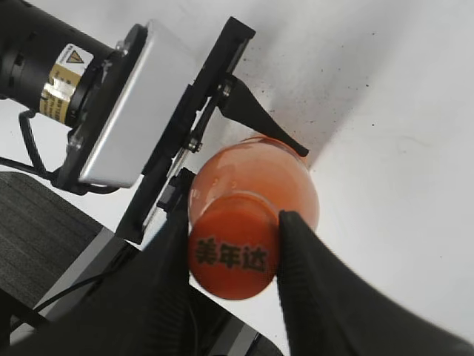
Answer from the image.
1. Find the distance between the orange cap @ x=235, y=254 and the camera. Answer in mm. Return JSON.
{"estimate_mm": 109}
